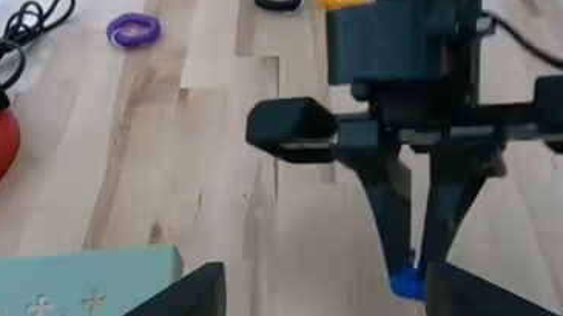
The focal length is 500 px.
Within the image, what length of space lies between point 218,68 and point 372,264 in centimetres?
23.8

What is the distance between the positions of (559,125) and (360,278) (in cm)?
15.1

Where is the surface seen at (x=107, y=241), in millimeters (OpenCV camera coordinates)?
(-119, 57, 337)

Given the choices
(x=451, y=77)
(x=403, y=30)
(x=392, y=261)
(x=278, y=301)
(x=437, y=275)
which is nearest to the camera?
(x=437, y=275)

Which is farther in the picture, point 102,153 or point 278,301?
point 102,153

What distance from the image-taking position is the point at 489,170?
0.798ft

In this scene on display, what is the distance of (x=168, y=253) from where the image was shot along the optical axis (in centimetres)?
15.5

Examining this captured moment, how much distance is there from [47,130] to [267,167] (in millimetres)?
188

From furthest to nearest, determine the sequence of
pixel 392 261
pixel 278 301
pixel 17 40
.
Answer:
pixel 17 40
pixel 278 301
pixel 392 261

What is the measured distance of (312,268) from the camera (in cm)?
31.9

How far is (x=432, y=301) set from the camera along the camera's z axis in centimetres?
10.1

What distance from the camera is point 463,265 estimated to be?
318 millimetres

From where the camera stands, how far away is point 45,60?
18.81 inches

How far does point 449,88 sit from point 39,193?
29.5 centimetres

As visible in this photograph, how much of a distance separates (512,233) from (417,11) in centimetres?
20.3

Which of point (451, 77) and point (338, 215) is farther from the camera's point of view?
point (338, 215)

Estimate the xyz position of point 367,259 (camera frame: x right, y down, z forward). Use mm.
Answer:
(56, 67, 323)

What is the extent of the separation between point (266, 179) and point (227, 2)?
0.25m

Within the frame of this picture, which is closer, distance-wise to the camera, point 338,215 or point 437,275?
point 437,275

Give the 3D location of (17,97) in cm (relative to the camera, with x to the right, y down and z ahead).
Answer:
(-23.2, -5.2, 44.2)

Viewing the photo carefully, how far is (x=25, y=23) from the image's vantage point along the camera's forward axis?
1.644 ft

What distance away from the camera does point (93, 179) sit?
1.232ft

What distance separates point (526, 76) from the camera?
44.8 centimetres
